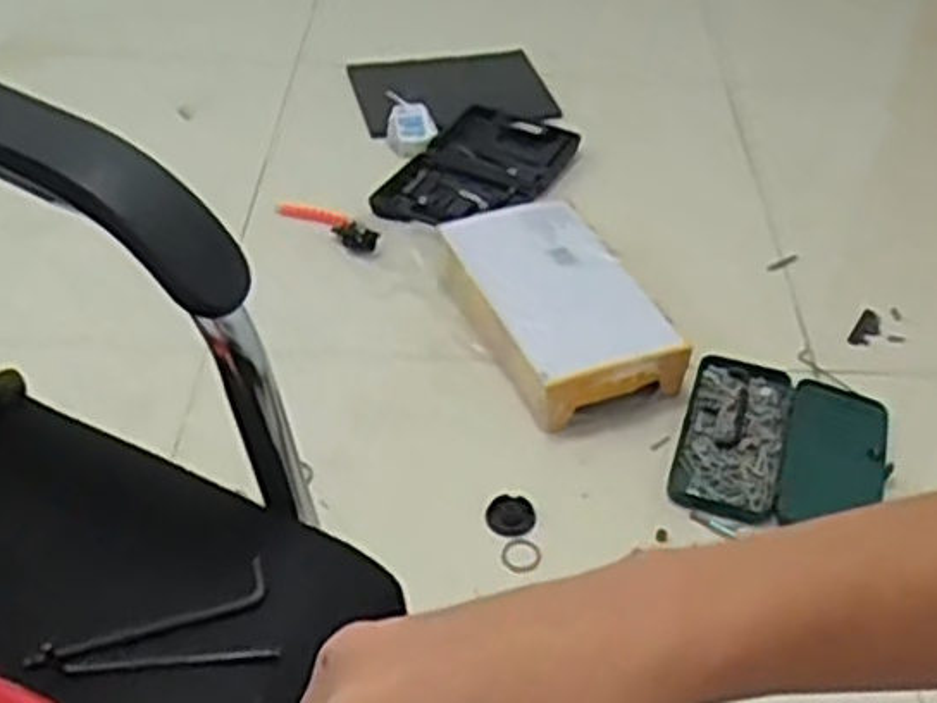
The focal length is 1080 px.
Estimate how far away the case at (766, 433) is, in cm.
133.0
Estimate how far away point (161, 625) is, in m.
0.549
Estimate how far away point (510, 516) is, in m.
1.217
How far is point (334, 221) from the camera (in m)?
1.559
